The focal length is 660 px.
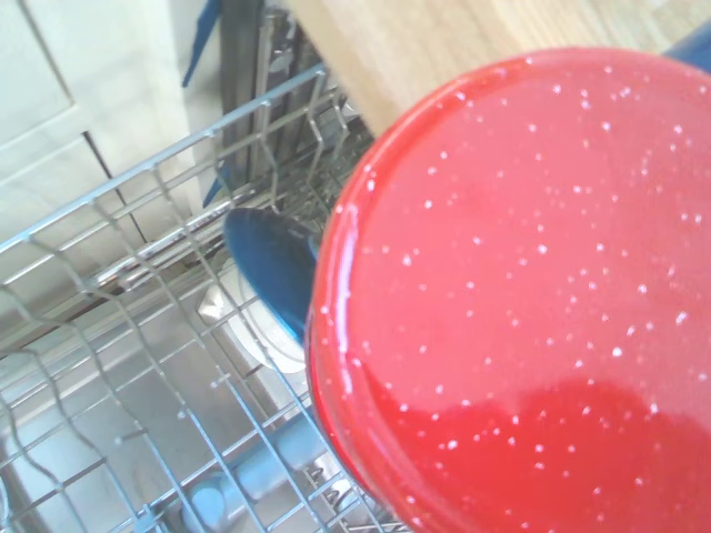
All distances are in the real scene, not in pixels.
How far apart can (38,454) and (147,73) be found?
0.484 metres

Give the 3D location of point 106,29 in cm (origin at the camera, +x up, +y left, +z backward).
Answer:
(12.3, 13.3, -34.4)

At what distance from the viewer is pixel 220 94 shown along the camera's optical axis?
1.504 feet

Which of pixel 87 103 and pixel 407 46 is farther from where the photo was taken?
pixel 87 103

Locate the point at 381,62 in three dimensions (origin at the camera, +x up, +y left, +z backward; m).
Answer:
(0.070, -0.006, -0.226)

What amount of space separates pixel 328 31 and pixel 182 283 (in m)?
0.590

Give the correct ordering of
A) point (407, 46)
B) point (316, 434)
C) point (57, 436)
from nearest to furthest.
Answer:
point (407, 46) < point (316, 434) < point (57, 436)

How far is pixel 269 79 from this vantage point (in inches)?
15.59

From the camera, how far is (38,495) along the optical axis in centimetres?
69.0

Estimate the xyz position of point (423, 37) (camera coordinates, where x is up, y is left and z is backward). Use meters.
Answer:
(0.080, -0.020, -0.230)

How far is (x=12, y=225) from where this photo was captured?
0.505m

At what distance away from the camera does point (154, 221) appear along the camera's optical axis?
0.740 meters

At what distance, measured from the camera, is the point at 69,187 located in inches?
19.63

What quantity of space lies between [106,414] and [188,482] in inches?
12.81

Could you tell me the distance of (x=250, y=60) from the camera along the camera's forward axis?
0.386 m

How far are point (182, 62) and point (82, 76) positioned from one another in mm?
56

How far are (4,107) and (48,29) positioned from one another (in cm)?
6.2

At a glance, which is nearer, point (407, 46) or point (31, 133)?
point (407, 46)

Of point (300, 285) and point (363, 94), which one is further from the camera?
point (300, 285)

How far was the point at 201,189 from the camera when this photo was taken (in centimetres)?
65.5

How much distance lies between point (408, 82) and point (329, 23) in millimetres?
33

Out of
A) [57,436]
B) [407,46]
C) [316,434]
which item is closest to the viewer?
[407,46]

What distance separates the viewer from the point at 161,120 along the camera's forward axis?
46.8cm
